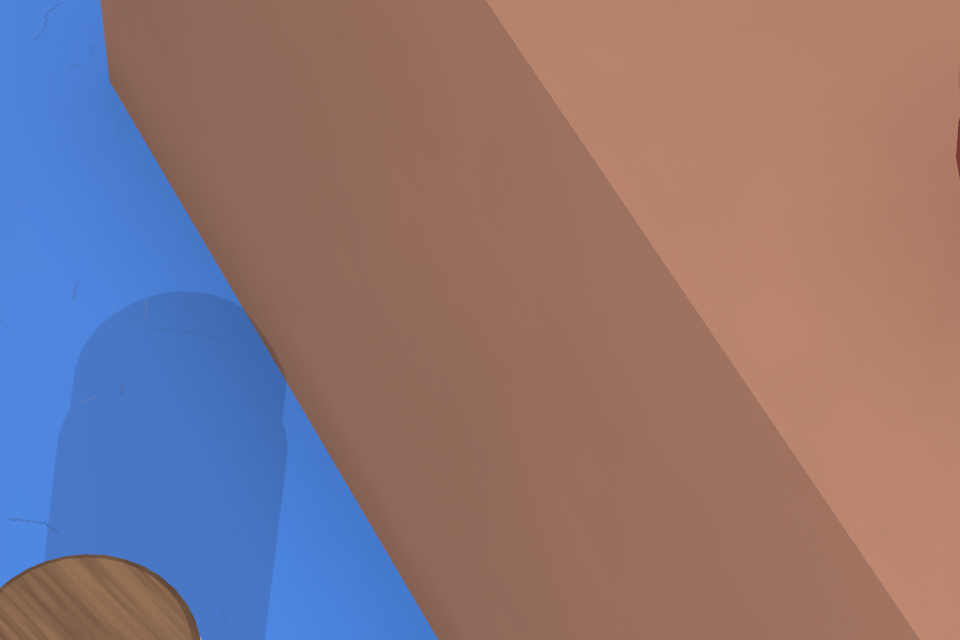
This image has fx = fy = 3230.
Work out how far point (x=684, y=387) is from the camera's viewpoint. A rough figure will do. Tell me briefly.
The depth is 0.64 m.
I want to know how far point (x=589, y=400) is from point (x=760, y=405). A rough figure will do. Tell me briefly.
That's roughly 0.10 m.
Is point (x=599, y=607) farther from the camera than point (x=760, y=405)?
yes
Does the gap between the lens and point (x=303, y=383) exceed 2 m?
no
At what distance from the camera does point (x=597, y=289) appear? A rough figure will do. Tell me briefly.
The camera is 0.67 m from point (x=597, y=289).
